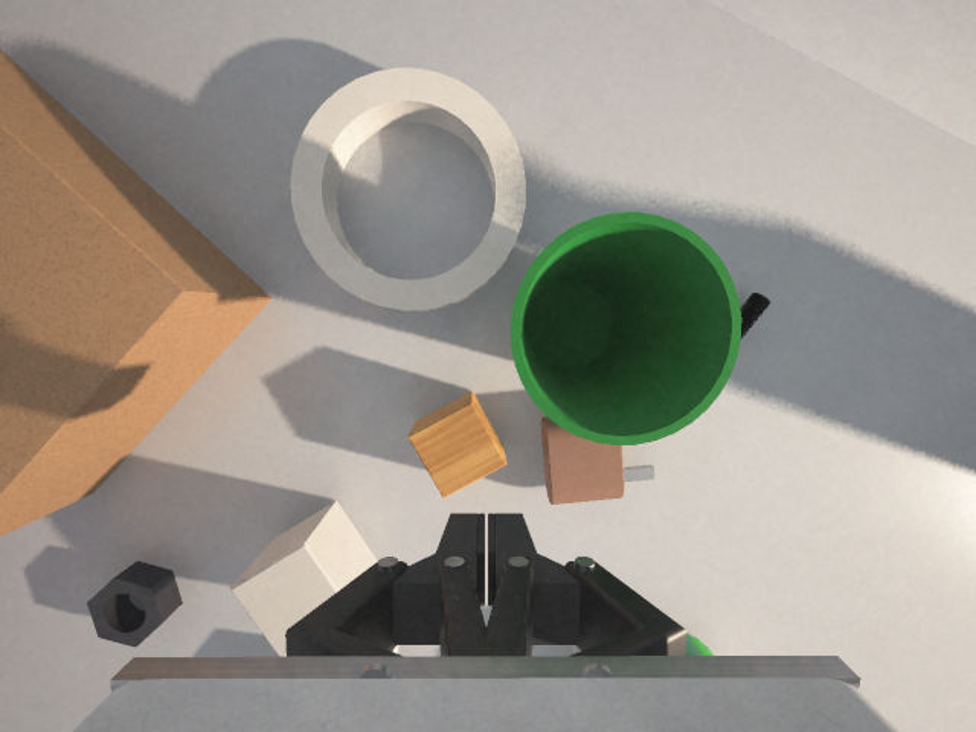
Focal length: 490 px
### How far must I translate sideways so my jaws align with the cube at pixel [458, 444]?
Estimate: 13 mm left.

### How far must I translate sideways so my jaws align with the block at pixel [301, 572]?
Estimate: 78 mm left.

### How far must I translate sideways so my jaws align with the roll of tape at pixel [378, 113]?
Estimate: 48 mm left.

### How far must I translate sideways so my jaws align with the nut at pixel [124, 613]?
Estimate: 184 mm left.

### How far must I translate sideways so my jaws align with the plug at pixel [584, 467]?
Estimate: 47 mm right.

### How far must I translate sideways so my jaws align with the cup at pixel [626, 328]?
Estimate: 64 mm right.

